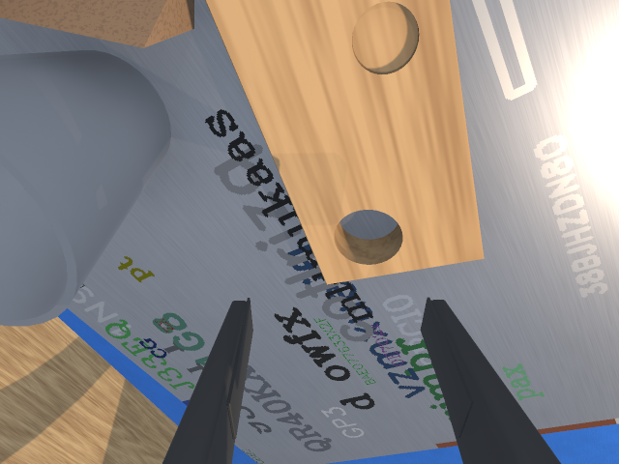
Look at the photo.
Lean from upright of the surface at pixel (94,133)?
8 degrees

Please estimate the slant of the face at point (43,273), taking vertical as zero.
8 degrees

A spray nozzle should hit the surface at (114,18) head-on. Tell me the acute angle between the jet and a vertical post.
57 degrees

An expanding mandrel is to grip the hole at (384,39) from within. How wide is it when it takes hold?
23 mm

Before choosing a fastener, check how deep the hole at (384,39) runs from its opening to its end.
4 mm

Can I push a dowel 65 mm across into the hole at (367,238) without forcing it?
no

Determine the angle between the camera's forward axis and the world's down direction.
36 degrees

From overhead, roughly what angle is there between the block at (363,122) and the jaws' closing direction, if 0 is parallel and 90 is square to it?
70 degrees

